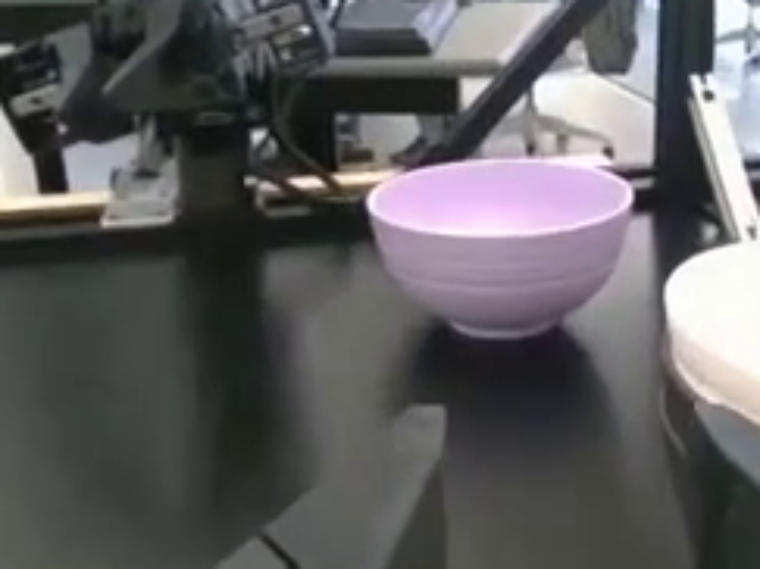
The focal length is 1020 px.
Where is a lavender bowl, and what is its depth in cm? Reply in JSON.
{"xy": [464, 242], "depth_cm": 51.3}
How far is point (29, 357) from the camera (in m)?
0.563
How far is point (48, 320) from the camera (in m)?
0.610
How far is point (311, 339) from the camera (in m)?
0.580
